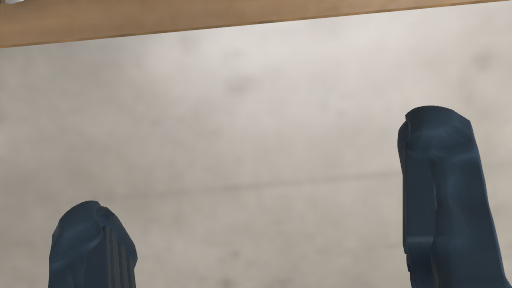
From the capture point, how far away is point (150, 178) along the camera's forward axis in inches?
63.74

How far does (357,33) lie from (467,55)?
353mm

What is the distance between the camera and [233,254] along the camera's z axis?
182.2 cm

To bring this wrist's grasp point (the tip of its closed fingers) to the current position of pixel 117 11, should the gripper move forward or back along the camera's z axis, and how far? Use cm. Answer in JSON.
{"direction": "forward", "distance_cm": 34.0}

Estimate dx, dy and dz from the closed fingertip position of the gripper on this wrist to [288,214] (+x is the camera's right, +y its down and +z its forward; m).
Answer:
(0.120, 0.249, 1.602)

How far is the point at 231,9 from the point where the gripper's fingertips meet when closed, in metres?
0.37

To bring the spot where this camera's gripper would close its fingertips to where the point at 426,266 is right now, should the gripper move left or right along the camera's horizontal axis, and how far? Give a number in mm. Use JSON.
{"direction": "right", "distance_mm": 31}

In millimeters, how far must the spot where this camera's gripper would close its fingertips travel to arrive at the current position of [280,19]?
376

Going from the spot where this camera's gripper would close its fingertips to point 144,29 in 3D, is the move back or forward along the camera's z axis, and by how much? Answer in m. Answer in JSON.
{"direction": "forward", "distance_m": 0.350}

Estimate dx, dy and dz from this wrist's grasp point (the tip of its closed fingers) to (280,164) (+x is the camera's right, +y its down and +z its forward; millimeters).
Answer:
(84, 59, 1483)

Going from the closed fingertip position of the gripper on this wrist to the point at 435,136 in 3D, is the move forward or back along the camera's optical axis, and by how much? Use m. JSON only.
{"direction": "back", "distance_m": 0.023}

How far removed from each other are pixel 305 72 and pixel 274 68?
0.10 m

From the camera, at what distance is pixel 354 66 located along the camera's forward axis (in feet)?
4.67

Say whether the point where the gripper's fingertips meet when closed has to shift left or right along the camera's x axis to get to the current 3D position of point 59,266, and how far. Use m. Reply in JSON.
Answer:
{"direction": "left", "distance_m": 0.046}

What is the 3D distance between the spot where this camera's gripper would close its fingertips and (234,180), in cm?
151.9

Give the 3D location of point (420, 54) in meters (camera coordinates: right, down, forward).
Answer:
(0.498, -0.271, 1.411)

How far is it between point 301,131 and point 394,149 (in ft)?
1.09

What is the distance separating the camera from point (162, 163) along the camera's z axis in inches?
62.51

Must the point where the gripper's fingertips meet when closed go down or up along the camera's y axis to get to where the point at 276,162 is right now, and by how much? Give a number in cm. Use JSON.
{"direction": "down", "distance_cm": 5.2}

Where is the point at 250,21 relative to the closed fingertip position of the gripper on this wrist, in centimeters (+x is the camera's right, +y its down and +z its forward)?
(-0.6, -13.5, 35.0)
